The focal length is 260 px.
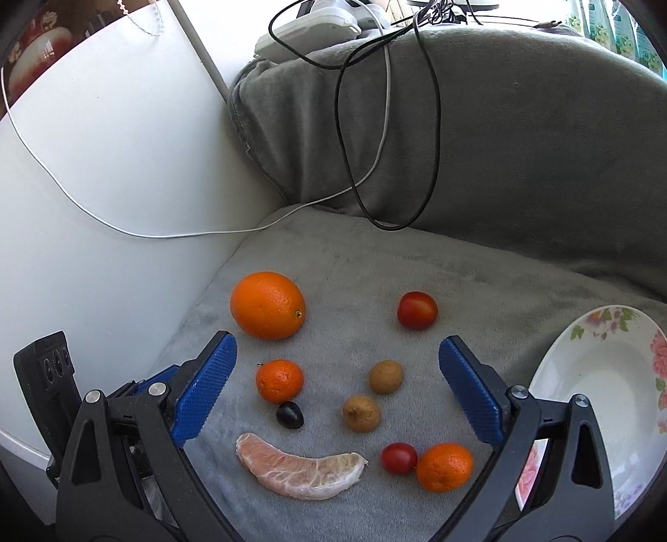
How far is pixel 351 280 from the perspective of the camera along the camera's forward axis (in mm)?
255

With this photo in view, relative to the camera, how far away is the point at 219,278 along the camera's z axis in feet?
1.096

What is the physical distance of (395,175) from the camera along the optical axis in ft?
0.810

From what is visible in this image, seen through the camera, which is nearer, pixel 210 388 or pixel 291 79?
pixel 210 388

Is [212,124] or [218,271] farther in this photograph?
[218,271]

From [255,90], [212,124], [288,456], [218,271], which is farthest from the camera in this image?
[218,271]

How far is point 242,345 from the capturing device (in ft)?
0.834

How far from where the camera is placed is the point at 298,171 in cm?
32.2

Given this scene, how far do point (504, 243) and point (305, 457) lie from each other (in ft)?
0.900

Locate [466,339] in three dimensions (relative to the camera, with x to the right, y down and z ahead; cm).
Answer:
(10.5, 5.4, 18.1)

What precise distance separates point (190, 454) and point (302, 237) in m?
0.289

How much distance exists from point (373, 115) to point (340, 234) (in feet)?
0.458

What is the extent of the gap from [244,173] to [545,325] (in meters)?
0.399

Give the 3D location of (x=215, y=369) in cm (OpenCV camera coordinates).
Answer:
(-4.6, 3.9, 8.9)

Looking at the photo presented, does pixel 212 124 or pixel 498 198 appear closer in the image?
pixel 498 198

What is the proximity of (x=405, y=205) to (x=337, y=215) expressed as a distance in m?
0.087

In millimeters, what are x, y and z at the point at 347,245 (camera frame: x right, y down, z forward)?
(16, -28, 283)

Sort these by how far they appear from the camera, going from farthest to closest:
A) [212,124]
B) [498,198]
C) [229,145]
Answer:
[229,145]
[212,124]
[498,198]

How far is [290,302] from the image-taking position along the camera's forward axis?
0.720 feet

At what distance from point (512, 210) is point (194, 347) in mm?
375

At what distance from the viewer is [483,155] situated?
17.1 centimetres

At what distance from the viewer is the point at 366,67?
0.525 feet

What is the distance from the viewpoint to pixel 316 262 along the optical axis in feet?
0.937
